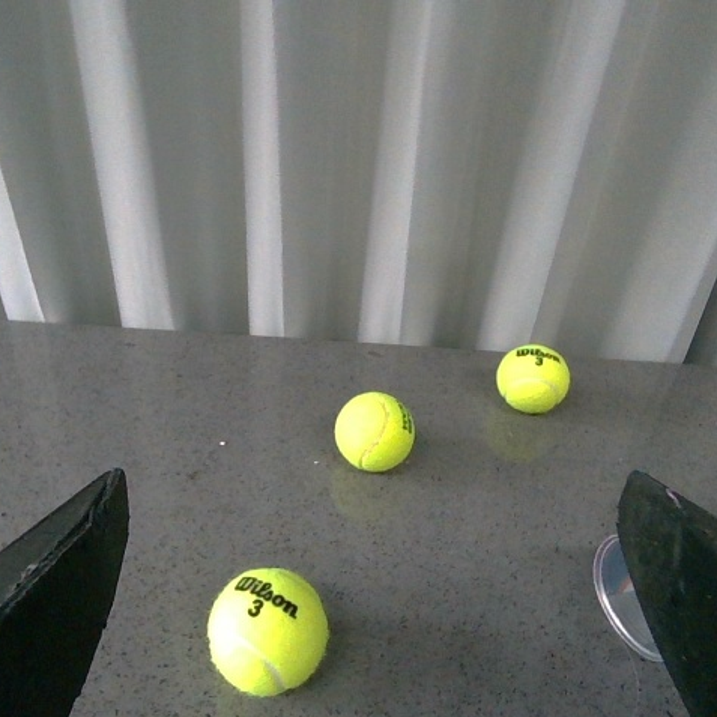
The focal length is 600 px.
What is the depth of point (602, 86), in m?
0.55
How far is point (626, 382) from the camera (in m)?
0.67
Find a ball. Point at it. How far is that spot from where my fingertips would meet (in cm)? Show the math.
Where the fingertips would meet: pixel (366, 496), depth: about 10.2 cm
Ball: pixel (269, 623), depth: about 31.7 cm
Forward = object depth - fingertip depth = 31.7 - 10.2 = 21.5 cm
Right of the fingertips: about -3.2 cm
Down from the fingertips: about 11.3 cm
Total distance = sqrt(forward^2 + right^2 + down^2) = sqrt(21.5^2 + (-3.2)^2 + 11.3^2) = 24.5 cm
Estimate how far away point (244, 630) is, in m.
0.32
